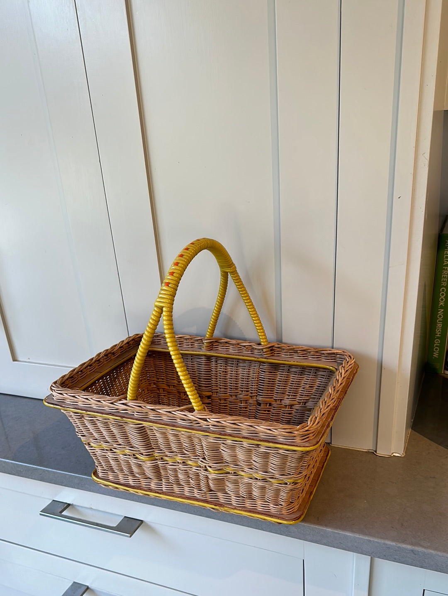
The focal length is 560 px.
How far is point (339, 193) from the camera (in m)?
0.81
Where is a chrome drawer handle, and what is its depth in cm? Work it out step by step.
Pixel: (118, 529)
Edge pixels: (42, 509), (137, 529)
Size in pixels = √((137 - 42)² + (529 - 509)²) = 97 px
Physical size ≈ 15.4 cm
Depth = focal length × physical size / size in pixels = 560 × 15.4 / 97 = 88.9 cm
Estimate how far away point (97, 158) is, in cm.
94.0
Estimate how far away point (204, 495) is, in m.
0.76
